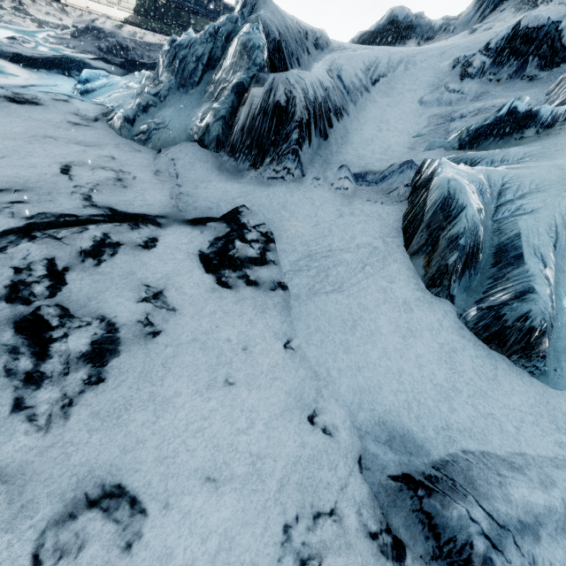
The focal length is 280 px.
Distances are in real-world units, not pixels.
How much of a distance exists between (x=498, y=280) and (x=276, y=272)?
4.06m

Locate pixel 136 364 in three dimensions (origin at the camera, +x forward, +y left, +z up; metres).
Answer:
(3.88, 2.00, -1.12)

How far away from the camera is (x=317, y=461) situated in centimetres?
358

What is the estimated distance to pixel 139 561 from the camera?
8.43ft

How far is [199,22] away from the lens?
33750mm

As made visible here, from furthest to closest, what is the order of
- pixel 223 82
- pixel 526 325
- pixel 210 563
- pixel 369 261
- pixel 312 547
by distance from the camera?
pixel 223 82, pixel 369 261, pixel 526 325, pixel 312 547, pixel 210 563

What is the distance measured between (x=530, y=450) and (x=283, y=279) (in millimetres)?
4519

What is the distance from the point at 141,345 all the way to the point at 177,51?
1169 cm

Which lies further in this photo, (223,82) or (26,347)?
(223,82)

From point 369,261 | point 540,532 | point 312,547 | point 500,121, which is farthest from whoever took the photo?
point 500,121

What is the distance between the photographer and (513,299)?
460 centimetres

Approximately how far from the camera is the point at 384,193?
24.6 ft

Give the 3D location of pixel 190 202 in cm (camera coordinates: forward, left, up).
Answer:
(740, 242, 209)

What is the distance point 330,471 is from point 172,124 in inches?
435

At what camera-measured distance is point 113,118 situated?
34.1 feet

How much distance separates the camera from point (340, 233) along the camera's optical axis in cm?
669

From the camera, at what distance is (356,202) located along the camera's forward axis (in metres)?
7.46

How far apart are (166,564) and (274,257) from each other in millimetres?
4842

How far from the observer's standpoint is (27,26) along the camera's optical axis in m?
20.7

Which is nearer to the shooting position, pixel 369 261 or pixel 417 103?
pixel 369 261

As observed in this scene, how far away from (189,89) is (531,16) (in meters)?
11.8

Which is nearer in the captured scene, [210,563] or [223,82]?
[210,563]

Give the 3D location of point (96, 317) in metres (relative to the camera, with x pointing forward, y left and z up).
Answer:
(4.07, 2.68, -0.50)
